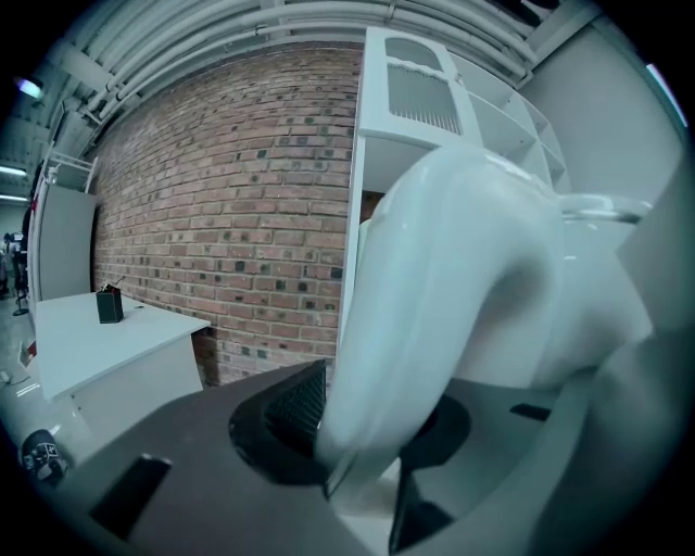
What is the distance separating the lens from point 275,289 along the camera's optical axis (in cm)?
61.0

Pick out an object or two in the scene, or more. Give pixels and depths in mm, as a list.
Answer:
- handle (434,292): 47 mm

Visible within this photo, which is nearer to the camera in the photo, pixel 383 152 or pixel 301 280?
pixel 383 152

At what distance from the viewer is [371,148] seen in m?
0.309

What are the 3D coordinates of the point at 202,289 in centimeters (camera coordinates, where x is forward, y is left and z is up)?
(59.0, 64.9, -4.9)

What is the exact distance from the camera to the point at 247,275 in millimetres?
598

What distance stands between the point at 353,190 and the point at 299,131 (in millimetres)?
591

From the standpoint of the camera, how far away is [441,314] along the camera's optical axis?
46 mm

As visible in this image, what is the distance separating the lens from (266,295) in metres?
0.609

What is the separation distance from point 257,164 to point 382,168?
539 mm

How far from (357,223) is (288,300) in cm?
45.5

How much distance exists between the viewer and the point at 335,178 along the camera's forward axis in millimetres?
583

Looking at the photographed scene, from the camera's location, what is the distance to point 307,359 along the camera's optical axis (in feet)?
2.100

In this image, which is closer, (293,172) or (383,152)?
(383,152)

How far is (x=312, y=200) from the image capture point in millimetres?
587

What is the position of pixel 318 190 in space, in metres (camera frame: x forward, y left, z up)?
(0.585, 0.114, 0.340)

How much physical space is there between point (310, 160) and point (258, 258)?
1.472 feet
